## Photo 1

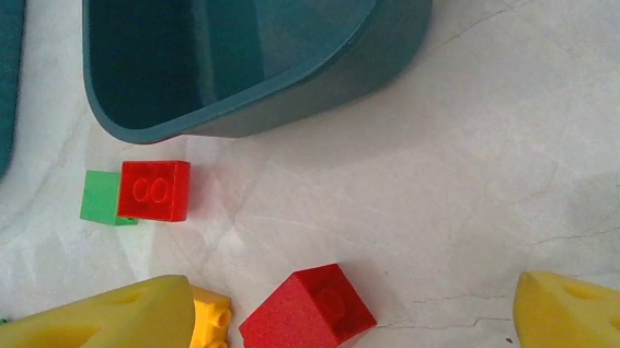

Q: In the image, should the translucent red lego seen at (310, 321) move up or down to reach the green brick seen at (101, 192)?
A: Up.
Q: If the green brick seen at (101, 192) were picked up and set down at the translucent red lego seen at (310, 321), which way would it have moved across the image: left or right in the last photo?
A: Right.
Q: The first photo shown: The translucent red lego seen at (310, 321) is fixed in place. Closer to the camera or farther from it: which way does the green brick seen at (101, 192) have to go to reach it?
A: Closer.
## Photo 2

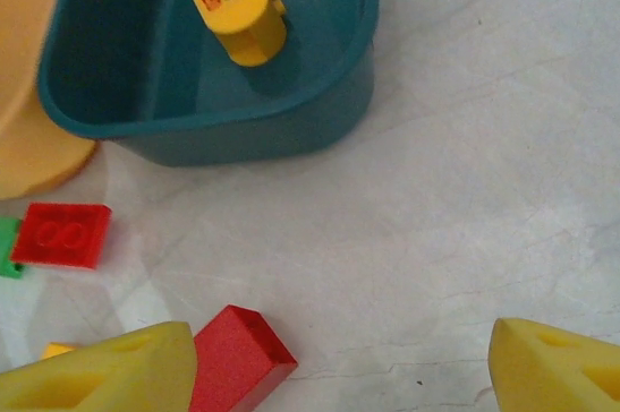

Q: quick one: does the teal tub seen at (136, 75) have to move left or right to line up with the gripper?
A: Right.
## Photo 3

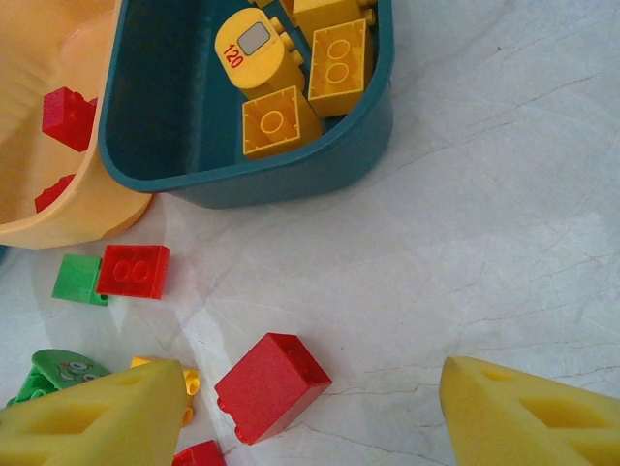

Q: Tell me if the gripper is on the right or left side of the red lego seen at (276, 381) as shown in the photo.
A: Right.
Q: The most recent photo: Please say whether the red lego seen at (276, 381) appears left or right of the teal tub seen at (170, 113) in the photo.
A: Right.
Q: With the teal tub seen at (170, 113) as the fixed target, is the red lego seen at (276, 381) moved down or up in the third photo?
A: Up.
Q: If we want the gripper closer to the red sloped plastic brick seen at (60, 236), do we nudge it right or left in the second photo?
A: Left.
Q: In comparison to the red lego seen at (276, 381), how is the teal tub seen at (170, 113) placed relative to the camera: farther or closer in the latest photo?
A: Farther.
